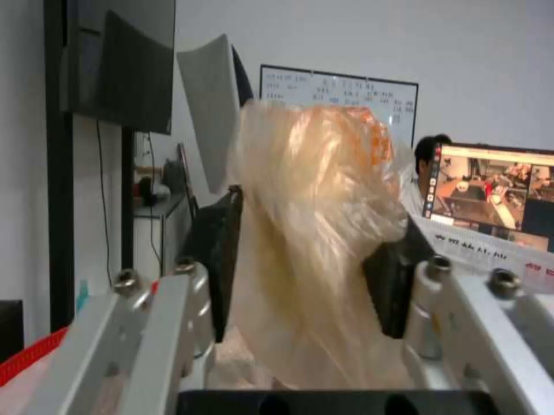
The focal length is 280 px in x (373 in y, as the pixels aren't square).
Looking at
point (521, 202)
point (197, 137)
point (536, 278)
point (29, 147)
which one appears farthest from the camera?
point (197, 137)

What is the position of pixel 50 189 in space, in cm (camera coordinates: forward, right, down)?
(69.6, -57.3, -3.5)

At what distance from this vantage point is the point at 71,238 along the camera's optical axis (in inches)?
29.02

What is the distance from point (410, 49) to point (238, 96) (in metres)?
2.075

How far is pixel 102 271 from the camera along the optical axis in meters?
1.128

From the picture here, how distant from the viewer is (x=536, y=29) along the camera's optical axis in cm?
276.7

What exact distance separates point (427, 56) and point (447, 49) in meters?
0.203

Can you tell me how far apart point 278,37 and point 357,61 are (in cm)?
78.8

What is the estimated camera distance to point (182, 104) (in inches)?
104.64

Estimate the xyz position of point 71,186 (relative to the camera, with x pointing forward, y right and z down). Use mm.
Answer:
(716, -534, -41)

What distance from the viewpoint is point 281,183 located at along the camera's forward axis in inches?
4.63

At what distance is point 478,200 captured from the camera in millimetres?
1101

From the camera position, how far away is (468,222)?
1.107 meters

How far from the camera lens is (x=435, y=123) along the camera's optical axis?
9.330ft

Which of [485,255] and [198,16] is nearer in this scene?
[485,255]

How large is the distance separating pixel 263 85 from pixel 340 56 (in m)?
0.787

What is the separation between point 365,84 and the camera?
108.42 inches

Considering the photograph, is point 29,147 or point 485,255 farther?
point 29,147

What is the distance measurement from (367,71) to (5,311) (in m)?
2.851

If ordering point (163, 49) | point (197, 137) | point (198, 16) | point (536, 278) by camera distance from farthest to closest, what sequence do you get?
point (198, 16) → point (197, 137) → point (163, 49) → point (536, 278)

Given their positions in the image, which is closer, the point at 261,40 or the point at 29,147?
the point at 29,147

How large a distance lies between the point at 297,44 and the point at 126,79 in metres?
2.120

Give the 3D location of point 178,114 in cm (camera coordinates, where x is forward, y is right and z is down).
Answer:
(266.7, -96.1, -66.6)
